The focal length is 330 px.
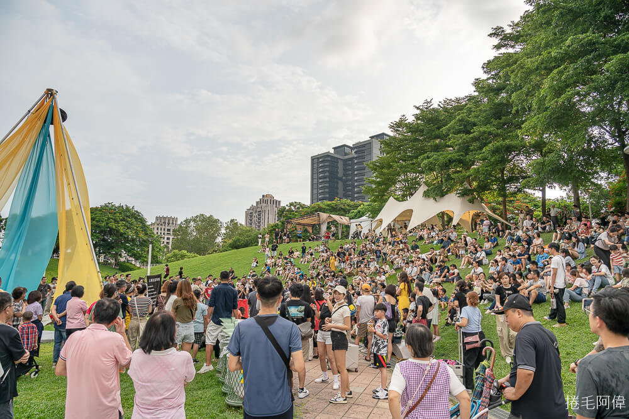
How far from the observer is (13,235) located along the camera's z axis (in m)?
8.64

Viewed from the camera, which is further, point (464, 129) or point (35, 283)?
point (464, 129)

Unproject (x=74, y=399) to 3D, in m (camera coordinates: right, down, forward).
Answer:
(-1.87, 1.49, 2.60)

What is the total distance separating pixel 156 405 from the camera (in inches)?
97.5

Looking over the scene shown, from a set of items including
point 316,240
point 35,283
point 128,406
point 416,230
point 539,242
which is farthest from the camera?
point 316,240

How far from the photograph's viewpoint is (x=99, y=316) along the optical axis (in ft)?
8.84

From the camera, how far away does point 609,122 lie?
41.2ft

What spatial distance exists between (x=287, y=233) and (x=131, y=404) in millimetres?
32522

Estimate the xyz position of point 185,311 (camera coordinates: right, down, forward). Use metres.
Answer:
(-2.31, 1.83, 5.95)

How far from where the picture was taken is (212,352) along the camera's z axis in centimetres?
673

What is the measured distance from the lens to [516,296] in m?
2.91

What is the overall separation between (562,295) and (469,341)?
3.73 m

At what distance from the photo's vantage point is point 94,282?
8516mm

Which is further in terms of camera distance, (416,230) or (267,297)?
(416,230)

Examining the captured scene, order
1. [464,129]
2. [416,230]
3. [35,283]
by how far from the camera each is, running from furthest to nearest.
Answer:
[416,230] → [464,129] → [35,283]

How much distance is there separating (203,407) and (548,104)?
15626 mm

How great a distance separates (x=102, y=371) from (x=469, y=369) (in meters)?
5.13

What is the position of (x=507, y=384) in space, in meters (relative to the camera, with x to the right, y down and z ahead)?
(1.64, 1.49, 2.82)

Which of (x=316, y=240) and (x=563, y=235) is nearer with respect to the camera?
(x=563, y=235)

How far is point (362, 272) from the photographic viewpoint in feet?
59.0

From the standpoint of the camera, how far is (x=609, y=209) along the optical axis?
20.5 meters

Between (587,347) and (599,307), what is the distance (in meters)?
5.70

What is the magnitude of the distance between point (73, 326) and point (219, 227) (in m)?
71.7
